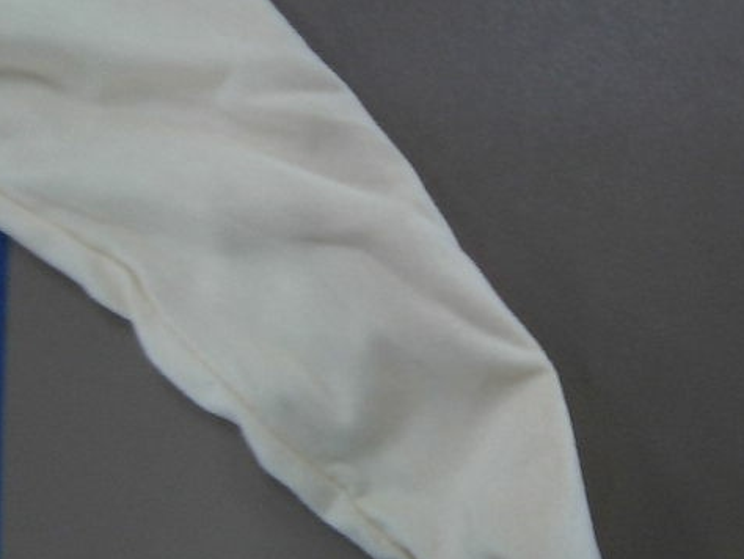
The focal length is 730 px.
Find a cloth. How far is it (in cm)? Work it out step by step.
Location: (157, 135)
Edge pixels: (195, 400), (406, 162)
Apparent size = √((406 − 195)² + (400 − 162)²) = 318 px
True size ≈ 7.5 cm
Depth = focal length × true size ÷ apparent size = 730 × 7.5 ÷ 318 = 17.2 cm
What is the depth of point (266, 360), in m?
0.17
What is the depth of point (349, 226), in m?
0.16
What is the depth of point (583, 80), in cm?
16.5
